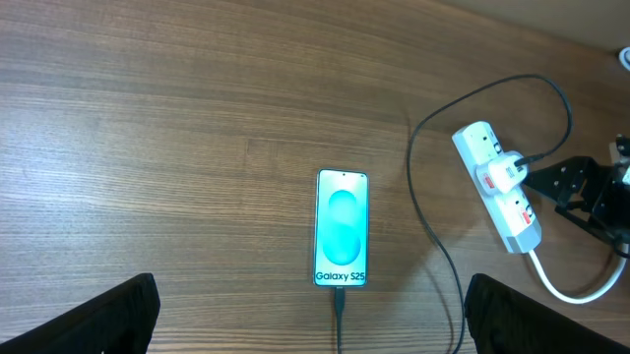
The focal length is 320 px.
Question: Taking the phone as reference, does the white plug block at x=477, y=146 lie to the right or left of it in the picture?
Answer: right

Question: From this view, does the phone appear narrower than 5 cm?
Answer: no

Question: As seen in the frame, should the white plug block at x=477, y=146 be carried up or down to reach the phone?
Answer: down

